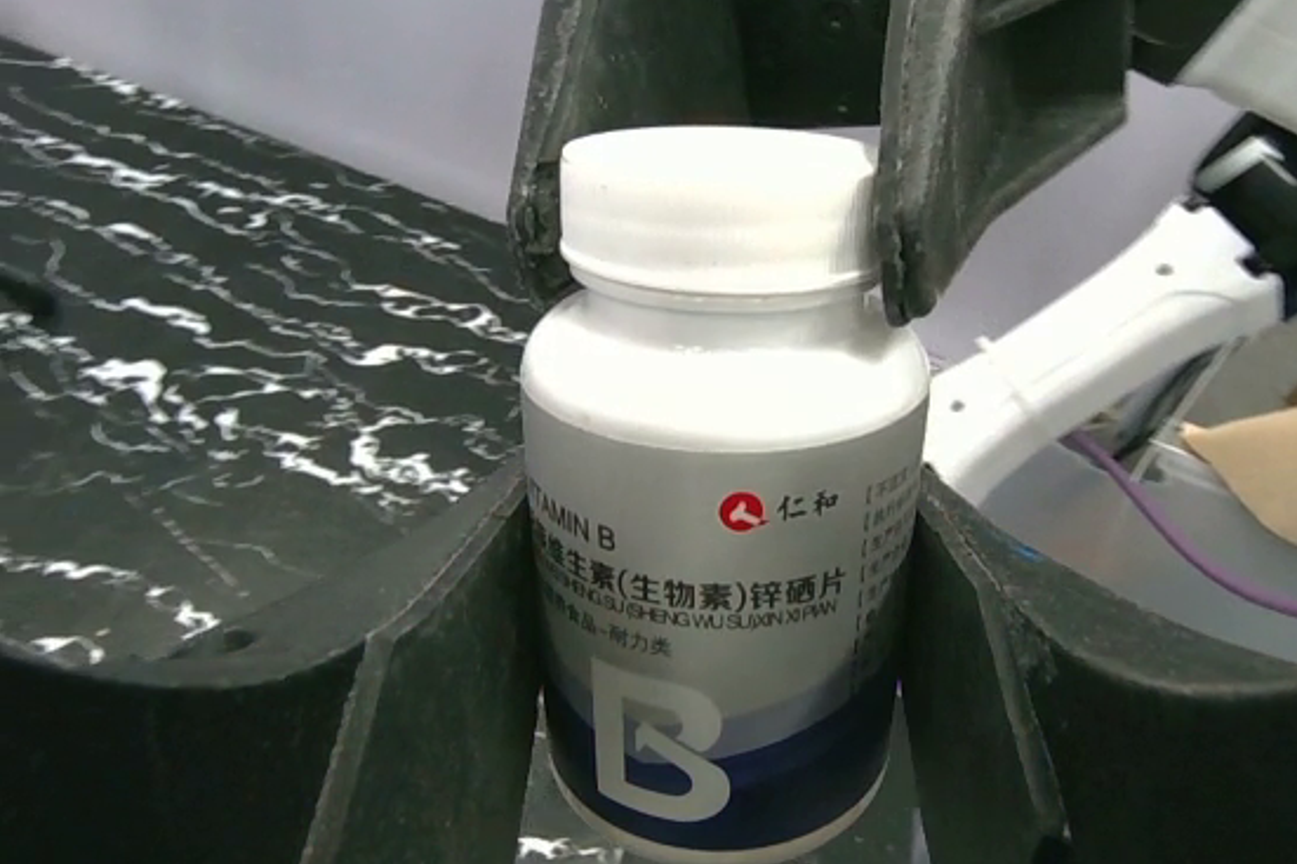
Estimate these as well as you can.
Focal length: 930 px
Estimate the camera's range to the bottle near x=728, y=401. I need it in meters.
Approximately 0.096 m.
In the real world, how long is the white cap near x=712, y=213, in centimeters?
Maybe 3.3 cm.
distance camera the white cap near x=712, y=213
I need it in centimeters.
Looks like 9.1 cm.
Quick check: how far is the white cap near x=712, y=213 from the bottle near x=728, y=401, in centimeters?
Straight line: 1.9 cm.
